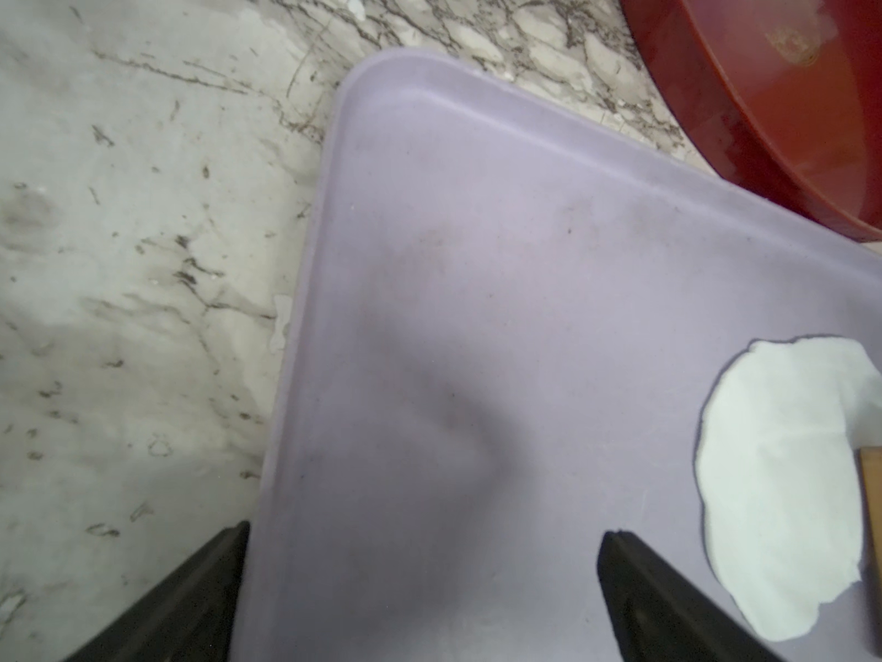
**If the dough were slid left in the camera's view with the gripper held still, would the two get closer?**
yes

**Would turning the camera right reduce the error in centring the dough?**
yes

